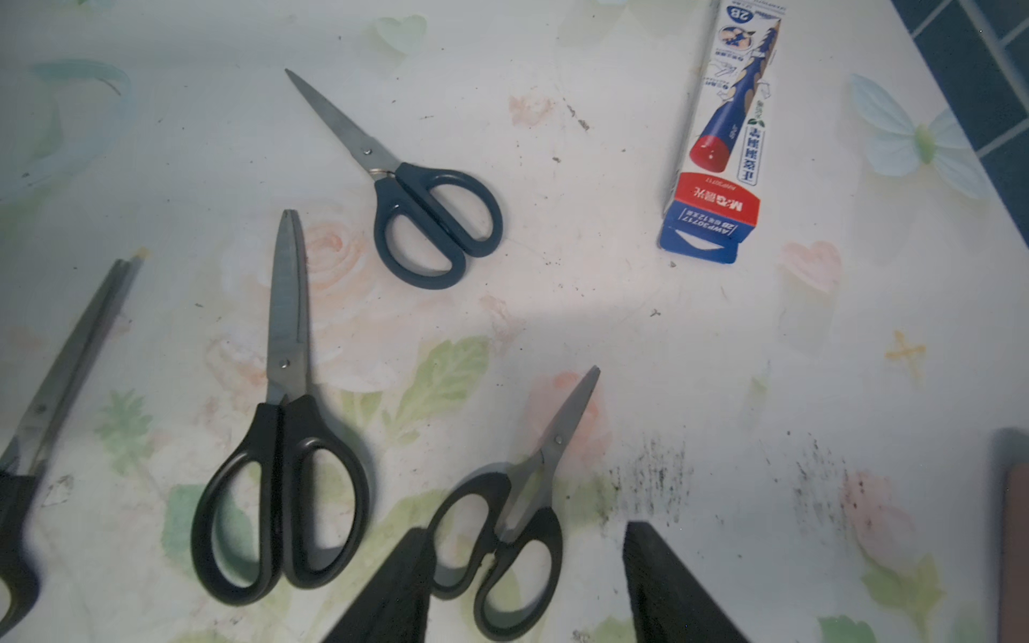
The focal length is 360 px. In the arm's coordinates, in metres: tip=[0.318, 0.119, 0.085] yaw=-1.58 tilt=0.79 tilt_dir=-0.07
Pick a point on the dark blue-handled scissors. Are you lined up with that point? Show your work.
Dark blue-handled scissors: pixel (405, 181)
Where the gripper would land if lowered straight down: (508, 504)
Offset right in the picture ≈ -0.060 m
Offset up in the picture ≈ 0.153 m
Picture right, in the arm's axes = (cos(yaw), sin(yaw)) = (cos(-1.58), sin(-1.58)) = (-0.009, -1.000)
Picture up, in the arm's axes = (-sin(yaw), cos(yaw)) = (1.000, -0.009)
Move = offset right × picture right + offset up × picture up = -0.060 × (-0.009, -1.000) + 0.153 × (1.000, -0.009) = (0.154, 0.059) m
Target = tip + move = (0.318, 0.119) + (0.154, 0.059) = (0.472, 0.178) m
Length of the move = √(0.154² + 0.059²) = 0.165 m
Lined up (within 0.02 m)? 0.165 ≥ 0.02, so no
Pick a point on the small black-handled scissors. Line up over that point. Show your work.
Small black-handled scissors: pixel (287, 434)
Where the gripper would land if lowered straight down: (508, 504)
Offset right in the picture ≈ -0.099 m
Offset up in the picture ≈ 0.027 m
Picture right, in the arm's axes = (cos(yaw), sin(yaw)) = (cos(-1.58), sin(-1.58)) = (-0.009, -1.000)
Picture up, in the arm's axes = (-sin(yaw), cos(yaw)) = (1.000, -0.009)
Move = offset right × picture right + offset up × picture up = -0.099 × (-0.009, -1.000) + 0.027 × (1.000, -0.009) = (0.028, 0.099) m
Target = tip + move = (0.318, 0.119) + (0.028, 0.099) = (0.346, 0.218) m
Length of the move = √(0.028² + 0.099²) = 0.103 m
Lined up to begin with (within 0.02 m)? 0.103 ≥ 0.02, so no
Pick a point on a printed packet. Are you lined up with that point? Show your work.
Printed packet: pixel (713, 208)
Where the gripper would land if lowered straight down: (508, 504)
Offset right in the picture ≈ 0.111 m
Offset up in the picture ≈ 0.142 m
Picture right, in the arm's axes = (cos(yaw), sin(yaw)) = (cos(-1.58), sin(-1.58)) = (-0.009, -1.000)
Picture up, in the arm's axes = (-sin(yaw), cos(yaw)) = (1.000, -0.009)
Move = offset right × picture right + offset up × picture up = 0.111 × (-0.009, -1.000) + 0.142 × (1.000, -0.009) = (0.141, -0.112) m
Target = tip + move = (0.318, 0.119) + (0.141, -0.112) = (0.459, 0.007) m
Length of the move = √(0.141² + (-0.112)²) = 0.180 m
Lined up (within 0.02 m)? 0.180 ≥ 0.02, so no
